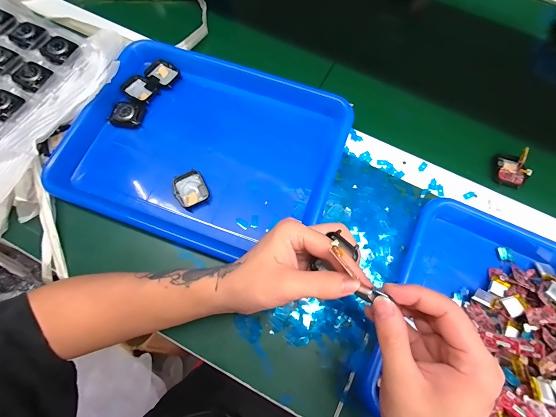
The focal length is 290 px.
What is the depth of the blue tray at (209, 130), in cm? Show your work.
Edge pixels: (78, 114), (327, 198)
Actual size ≈ 33.9 cm
Apparent size = √((327 - 78)² + (198 - 114)²) = 263 px
Distance from the camera = focal length × actual size / apparent size = 290 × 33.9 / 263 = 37.4 cm
